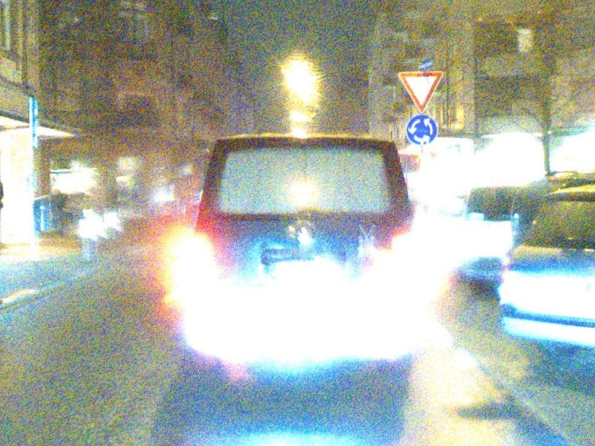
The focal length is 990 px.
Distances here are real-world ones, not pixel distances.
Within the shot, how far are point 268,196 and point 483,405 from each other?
221cm

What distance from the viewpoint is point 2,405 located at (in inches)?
280

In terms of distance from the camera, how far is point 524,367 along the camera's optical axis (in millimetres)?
8621

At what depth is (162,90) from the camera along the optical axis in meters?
60.0

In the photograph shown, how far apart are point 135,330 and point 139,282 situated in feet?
20.7

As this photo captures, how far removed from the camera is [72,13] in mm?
51874

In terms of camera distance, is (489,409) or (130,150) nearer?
(489,409)

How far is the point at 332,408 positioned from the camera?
24.1 feet

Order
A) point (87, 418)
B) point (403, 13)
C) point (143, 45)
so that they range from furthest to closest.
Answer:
point (143, 45), point (403, 13), point (87, 418)

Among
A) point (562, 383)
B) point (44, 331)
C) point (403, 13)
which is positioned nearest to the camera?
point (562, 383)

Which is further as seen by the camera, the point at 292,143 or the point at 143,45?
the point at 143,45

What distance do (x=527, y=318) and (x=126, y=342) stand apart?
415 cm

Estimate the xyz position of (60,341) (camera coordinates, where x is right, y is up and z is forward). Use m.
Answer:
(-2.43, -1.16, 10.26)

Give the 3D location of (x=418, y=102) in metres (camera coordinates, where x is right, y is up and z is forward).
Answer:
(2.26, 2.15, 18.30)

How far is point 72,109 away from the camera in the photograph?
52108 mm

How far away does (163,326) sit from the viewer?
37.6 feet

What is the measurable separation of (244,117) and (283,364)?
1797 millimetres

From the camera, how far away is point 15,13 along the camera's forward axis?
28498 millimetres

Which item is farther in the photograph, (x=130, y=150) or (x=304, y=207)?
(x=130, y=150)

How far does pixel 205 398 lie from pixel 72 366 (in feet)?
6.01

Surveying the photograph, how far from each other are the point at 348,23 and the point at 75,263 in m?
7.48

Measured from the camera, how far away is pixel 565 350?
8.14 m

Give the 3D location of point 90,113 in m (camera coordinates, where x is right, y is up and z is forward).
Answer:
(-10.81, 5.47, 51.87)
